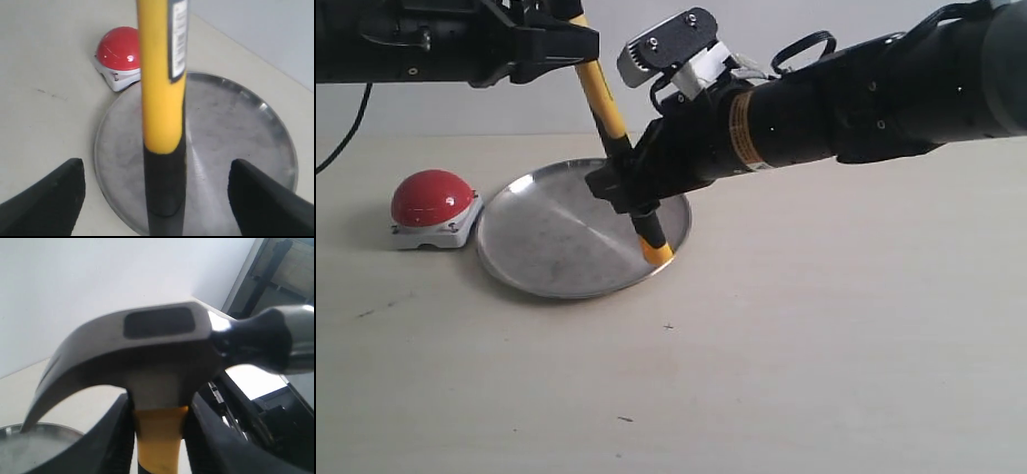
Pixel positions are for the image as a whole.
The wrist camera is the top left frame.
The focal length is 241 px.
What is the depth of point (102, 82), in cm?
42.2
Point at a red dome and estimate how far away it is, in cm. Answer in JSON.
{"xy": [120, 48], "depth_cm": 38.2}
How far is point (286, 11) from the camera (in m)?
0.402
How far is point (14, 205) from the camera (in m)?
0.075
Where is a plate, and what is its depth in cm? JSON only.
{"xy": [235, 133], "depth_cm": 36.6}
